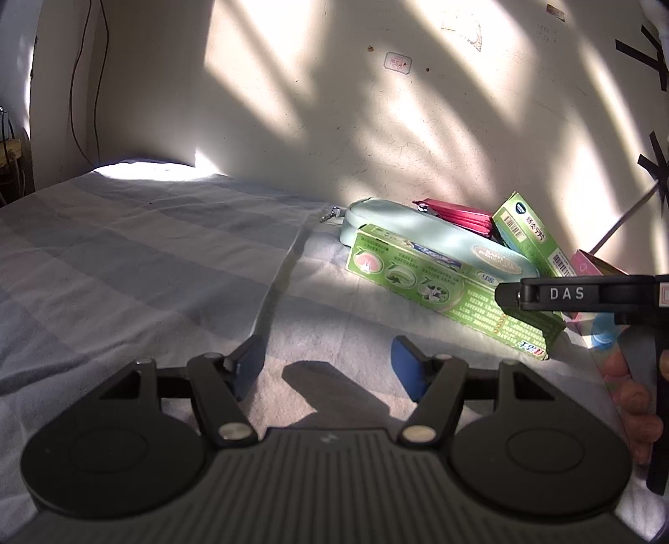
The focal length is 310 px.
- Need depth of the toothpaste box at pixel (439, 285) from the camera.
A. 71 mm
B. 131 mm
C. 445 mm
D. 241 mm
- D. 241 mm
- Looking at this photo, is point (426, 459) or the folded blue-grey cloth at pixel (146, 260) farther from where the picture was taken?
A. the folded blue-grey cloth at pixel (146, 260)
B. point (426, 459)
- A. the folded blue-grey cloth at pixel (146, 260)
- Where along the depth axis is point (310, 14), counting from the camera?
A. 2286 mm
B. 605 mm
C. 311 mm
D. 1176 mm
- C. 311 mm
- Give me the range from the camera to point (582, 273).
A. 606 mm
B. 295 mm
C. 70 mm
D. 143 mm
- B. 295 mm
